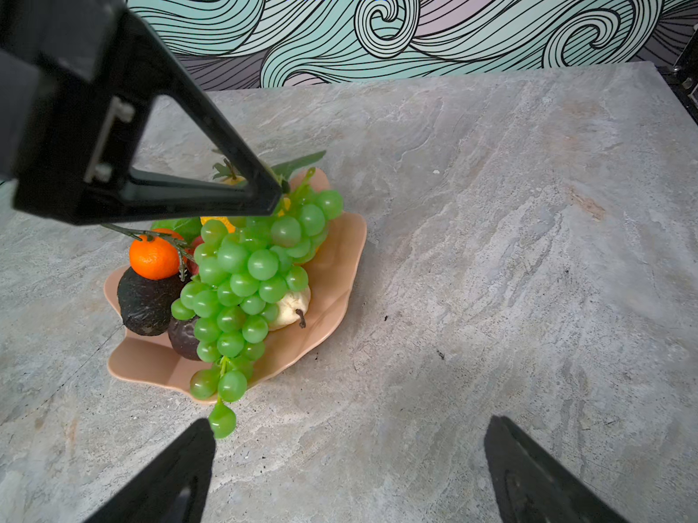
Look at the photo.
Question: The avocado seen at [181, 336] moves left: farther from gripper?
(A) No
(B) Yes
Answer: B

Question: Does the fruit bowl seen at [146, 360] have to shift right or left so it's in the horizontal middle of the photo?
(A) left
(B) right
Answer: B

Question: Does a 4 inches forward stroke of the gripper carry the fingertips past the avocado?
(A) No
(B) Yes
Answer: A

